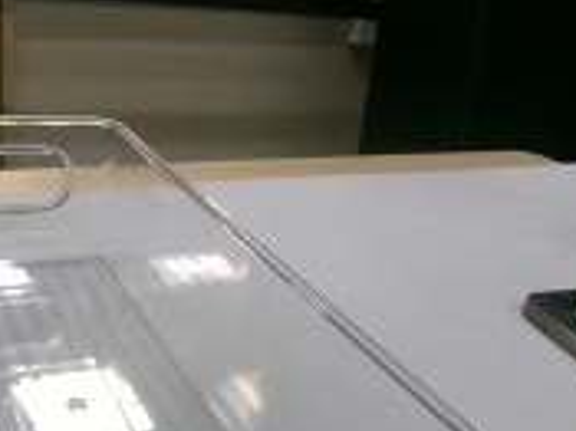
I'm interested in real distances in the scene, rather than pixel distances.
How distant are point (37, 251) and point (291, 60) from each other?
1.646 m

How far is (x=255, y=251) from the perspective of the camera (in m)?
0.222

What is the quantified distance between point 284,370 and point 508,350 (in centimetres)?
16.9

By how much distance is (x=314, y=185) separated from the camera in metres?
0.536

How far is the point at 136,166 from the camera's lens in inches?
12.15

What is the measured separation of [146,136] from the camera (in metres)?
1.751

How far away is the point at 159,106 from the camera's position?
5.718 ft

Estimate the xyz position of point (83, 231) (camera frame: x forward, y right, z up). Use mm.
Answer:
(346, -101, -8)

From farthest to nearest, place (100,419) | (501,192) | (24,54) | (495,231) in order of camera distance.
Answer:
1. (24,54)
2. (501,192)
3. (495,231)
4. (100,419)

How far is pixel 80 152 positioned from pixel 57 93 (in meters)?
1.334

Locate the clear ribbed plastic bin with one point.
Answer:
[176,386]

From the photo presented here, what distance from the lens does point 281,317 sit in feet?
0.690

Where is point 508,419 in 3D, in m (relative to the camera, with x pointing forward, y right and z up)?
(0.289, 0.087, -0.082)

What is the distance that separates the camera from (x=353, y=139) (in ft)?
7.113

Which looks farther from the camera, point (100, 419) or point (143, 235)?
point (143, 235)

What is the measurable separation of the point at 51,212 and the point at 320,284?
0.143 m

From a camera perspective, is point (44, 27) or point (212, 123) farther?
point (212, 123)

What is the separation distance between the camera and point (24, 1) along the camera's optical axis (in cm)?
146.7
